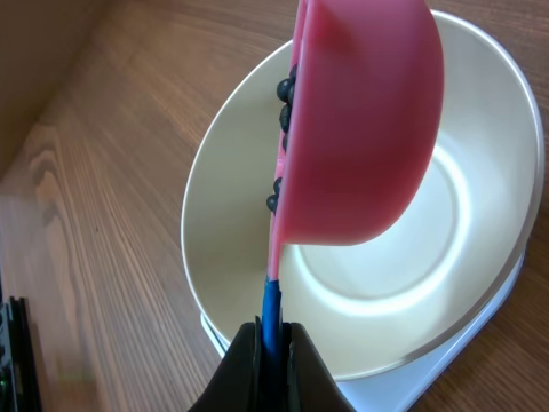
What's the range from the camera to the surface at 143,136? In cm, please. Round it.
Maybe 48 cm.
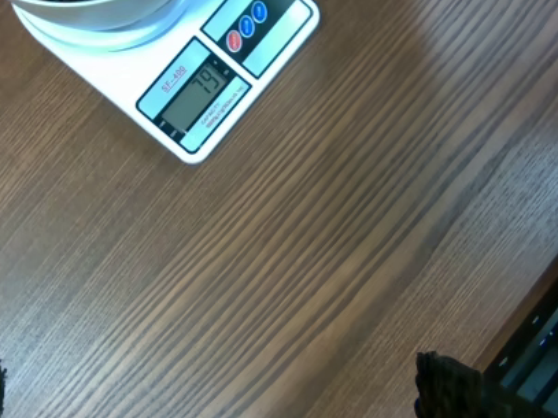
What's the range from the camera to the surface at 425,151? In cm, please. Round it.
Maybe 36 cm.
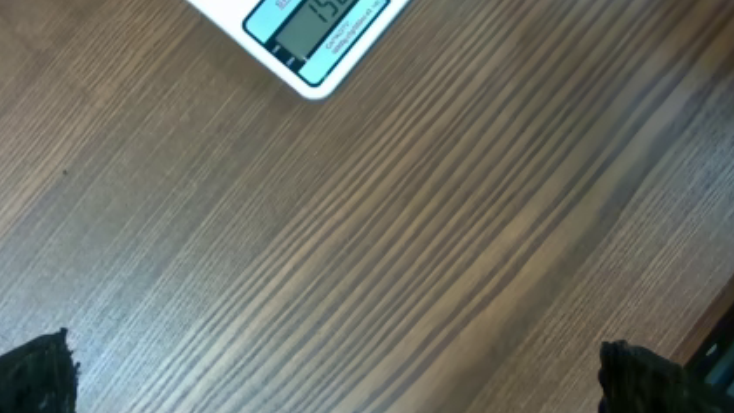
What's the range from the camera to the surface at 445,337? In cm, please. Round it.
Maybe 33 cm.
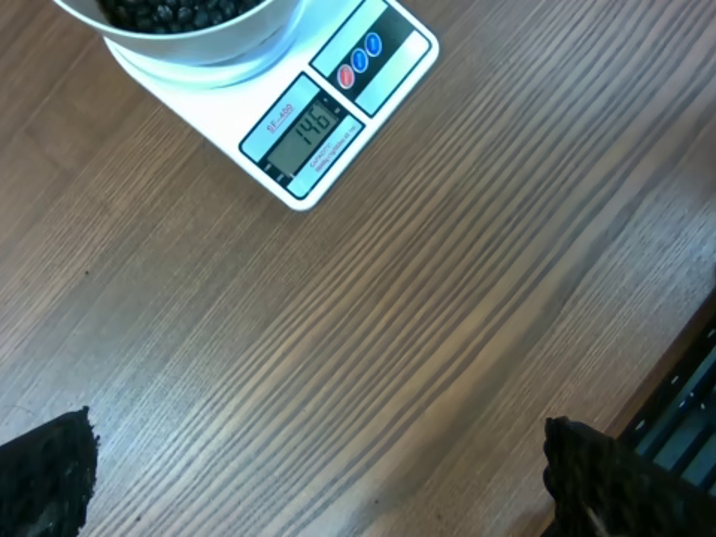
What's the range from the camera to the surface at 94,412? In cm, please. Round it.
Maybe 31 cm.
